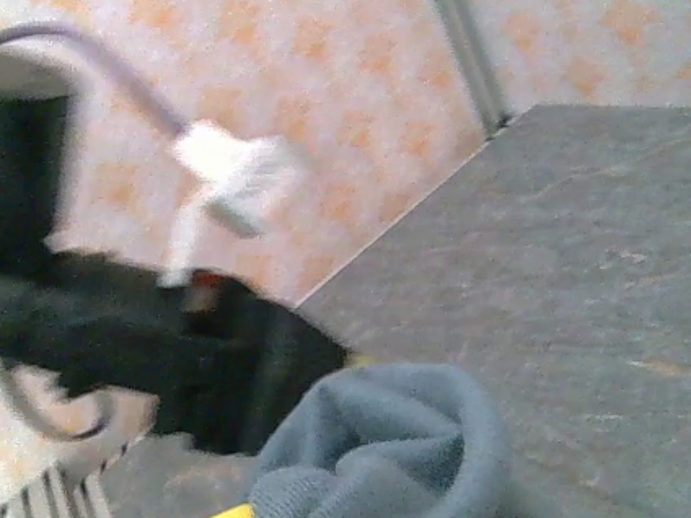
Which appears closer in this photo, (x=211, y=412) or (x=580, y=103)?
(x=211, y=412)

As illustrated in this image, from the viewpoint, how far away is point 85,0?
24.47 inches

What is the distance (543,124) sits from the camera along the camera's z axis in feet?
2.632

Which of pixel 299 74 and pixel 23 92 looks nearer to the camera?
pixel 23 92

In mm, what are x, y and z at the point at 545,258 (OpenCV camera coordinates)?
(181, 0, 600)

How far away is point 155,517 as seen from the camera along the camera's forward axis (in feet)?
1.831

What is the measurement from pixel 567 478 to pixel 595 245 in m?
0.239

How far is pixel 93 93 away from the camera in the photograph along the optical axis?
0.645 m

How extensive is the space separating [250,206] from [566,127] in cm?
59.8

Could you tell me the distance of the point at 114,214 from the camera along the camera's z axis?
683 mm

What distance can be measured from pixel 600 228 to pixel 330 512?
22.68 inches

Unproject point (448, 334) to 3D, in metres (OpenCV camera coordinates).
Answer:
(0.091, 0.068, 0.577)

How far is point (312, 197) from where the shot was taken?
809 mm

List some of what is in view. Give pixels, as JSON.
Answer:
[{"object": "inside-out t-shirt", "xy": [388, 465]}]

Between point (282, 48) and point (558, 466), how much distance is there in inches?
21.24

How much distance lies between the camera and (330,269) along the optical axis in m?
0.846

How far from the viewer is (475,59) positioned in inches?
33.89

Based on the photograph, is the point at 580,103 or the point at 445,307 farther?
the point at 580,103
